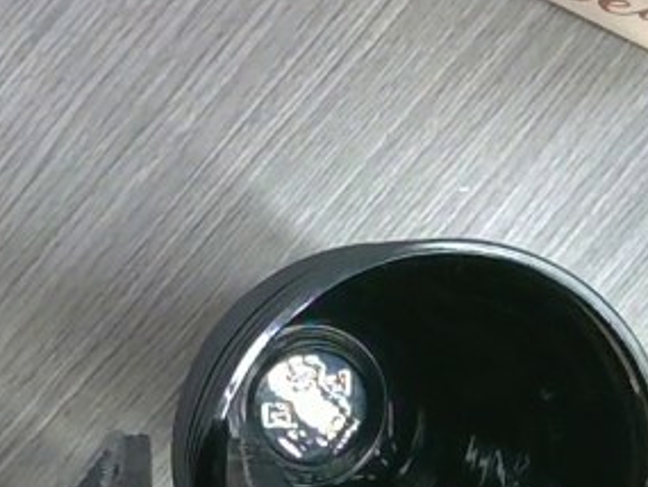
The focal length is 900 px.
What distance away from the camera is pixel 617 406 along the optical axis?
17.4cm

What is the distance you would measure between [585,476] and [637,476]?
0.012m

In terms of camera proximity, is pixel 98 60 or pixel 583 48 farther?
pixel 583 48

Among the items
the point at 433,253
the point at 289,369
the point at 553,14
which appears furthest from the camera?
the point at 553,14

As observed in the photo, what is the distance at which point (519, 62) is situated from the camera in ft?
0.992

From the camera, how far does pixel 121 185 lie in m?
0.270

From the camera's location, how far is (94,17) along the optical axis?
269 mm

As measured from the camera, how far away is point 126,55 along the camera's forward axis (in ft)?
0.890

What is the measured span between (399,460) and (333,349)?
0.107 feet

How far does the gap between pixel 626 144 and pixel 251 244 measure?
0.422 ft

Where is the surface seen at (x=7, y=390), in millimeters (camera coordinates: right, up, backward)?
(-96, -44, -260)

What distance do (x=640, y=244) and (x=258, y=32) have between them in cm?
14.4

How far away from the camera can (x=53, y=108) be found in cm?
26.5

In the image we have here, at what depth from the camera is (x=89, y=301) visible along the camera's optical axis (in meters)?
0.267

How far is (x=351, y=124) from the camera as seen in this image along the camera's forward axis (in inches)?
11.35

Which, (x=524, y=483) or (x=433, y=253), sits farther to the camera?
(x=524, y=483)

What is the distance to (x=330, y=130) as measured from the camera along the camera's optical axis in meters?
0.287

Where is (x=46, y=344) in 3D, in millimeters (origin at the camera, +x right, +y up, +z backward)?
(-85, -31, -264)

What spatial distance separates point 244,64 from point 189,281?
0.068 m

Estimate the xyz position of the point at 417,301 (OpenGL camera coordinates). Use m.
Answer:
(0.021, -0.014, -0.208)

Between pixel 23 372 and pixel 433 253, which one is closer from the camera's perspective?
pixel 433 253

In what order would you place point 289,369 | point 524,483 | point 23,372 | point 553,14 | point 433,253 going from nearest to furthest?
point 433,253
point 524,483
point 289,369
point 23,372
point 553,14

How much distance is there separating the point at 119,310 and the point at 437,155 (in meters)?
0.112
